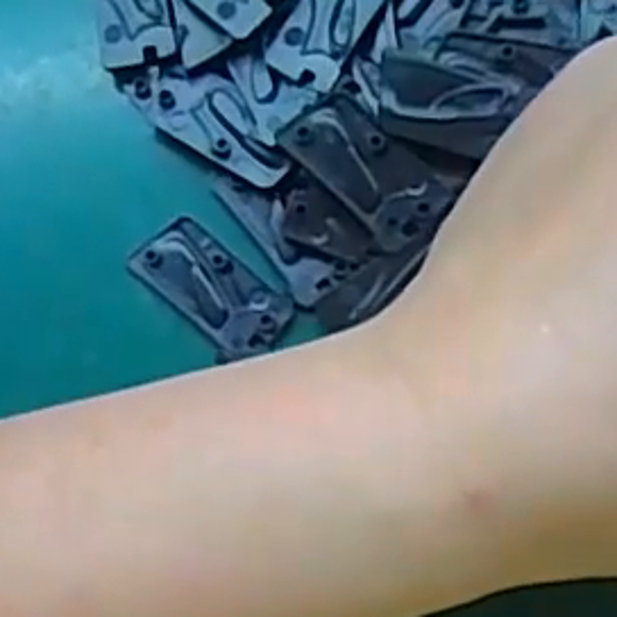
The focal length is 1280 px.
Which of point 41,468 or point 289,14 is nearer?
point 41,468

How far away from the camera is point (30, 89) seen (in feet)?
0.92

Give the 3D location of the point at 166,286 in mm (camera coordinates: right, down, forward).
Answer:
(-30, -4, 270)

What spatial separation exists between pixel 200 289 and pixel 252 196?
0.02 metres

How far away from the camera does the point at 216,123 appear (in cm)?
27.0

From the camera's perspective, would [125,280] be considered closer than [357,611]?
No

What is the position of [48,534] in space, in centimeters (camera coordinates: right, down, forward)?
(-3.9, 3.4, 19.0)

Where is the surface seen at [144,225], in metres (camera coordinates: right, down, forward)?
(-0.035, -0.017, 0.273)

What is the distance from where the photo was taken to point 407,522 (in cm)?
18.5

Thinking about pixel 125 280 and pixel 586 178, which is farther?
pixel 125 280

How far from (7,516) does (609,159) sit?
0.11 m

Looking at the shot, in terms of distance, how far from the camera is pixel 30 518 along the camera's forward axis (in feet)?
0.63

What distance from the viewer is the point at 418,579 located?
7.37 inches

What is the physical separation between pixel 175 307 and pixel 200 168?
0.03 meters

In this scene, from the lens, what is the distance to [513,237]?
0.665ft

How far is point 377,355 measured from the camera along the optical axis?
201mm

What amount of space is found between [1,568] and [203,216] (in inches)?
4.04

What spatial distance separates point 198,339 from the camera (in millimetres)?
267

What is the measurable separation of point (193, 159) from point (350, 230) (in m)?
0.04

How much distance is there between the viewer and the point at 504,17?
266 mm

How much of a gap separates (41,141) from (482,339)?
12.6cm
